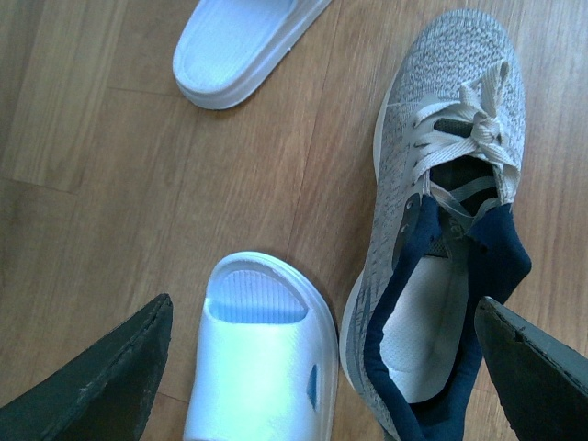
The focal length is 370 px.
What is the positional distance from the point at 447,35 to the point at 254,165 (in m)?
0.167

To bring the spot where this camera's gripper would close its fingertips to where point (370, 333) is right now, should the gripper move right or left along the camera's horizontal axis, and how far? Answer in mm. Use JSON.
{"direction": "right", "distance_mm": 30}

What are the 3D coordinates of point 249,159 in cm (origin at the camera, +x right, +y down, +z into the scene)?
(-3.8, -5.5, 30.9)

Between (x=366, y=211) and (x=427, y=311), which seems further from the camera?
(x=366, y=211)

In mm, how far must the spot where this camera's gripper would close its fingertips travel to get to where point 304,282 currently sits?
167

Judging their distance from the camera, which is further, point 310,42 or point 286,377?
point 310,42

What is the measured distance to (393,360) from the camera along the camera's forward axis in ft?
0.715

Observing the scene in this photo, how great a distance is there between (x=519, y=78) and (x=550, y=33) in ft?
0.260

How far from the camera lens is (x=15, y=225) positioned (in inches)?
13.97

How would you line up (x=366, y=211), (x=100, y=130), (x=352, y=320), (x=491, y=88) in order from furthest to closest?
(x=100, y=130) → (x=366, y=211) → (x=352, y=320) → (x=491, y=88)

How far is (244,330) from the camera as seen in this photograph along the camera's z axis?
0.247m

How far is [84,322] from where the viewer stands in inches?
12.80

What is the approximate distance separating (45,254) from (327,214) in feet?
0.885

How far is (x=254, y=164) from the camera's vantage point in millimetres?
307

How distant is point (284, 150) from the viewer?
0.303 m

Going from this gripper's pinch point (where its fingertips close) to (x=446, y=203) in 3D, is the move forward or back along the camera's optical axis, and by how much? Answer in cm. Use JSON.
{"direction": "forward", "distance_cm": 10.1}

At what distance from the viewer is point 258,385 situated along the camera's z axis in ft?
0.765

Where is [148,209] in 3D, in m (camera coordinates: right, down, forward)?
(-0.129, -0.014, 0.324)

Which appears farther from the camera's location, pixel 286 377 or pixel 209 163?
pixel 209 163

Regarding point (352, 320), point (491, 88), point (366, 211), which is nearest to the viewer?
point (491, 88)

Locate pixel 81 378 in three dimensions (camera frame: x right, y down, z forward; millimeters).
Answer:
(-39, 28, 66)

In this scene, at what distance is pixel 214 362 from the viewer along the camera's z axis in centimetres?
24.3

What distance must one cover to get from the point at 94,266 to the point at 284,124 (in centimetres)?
21.3

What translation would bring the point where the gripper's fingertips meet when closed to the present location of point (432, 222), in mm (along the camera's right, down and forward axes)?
(55, -23, 67)

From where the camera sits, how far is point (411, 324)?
21.9 cm

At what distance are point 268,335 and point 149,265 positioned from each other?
0.447 feet

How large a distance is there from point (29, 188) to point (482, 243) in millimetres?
397
